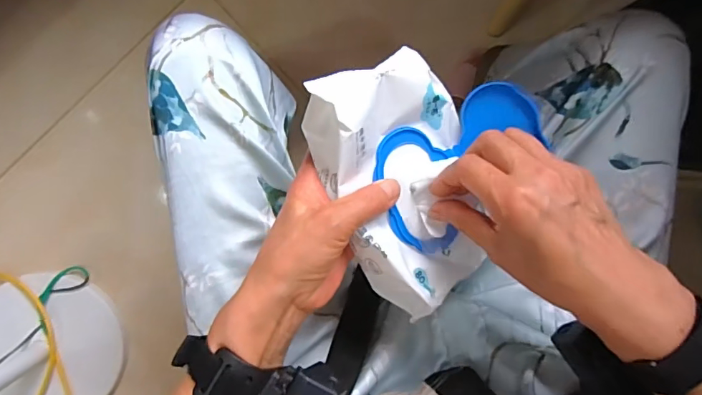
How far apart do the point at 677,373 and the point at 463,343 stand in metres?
0.173

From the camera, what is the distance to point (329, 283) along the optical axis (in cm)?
33.5

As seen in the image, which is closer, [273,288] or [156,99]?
[273,288]

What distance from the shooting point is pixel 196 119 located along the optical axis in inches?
15.41

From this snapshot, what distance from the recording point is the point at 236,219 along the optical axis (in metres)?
0.385

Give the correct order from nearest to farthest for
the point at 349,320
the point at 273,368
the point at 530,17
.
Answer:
the point at 273,368, the point at 349,320, the point at 530,17

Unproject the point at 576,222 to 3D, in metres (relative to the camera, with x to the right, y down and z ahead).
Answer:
(0.130, 0.015, 0.277)

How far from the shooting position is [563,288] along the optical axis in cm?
27.7

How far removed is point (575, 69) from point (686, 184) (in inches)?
27.88

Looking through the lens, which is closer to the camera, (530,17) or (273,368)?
(273,368)

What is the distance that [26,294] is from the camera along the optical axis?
34.22 inches

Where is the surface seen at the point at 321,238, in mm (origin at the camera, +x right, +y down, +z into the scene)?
(-18, 26, 303)

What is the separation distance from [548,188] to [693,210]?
90.4 centimetres

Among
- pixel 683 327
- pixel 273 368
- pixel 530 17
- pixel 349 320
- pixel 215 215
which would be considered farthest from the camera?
pixel 530 17

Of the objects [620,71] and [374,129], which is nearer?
[374,129]

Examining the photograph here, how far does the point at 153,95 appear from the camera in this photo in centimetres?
40.3

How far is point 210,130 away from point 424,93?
0.579 ft

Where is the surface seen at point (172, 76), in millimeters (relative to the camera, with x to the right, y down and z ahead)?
(-146, -100, 394)

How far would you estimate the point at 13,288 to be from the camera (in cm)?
86.9

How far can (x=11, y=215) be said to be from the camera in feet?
2.954

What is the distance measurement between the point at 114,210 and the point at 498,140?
2.654 feet

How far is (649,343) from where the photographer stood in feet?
0.869

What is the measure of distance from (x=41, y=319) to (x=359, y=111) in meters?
0.852
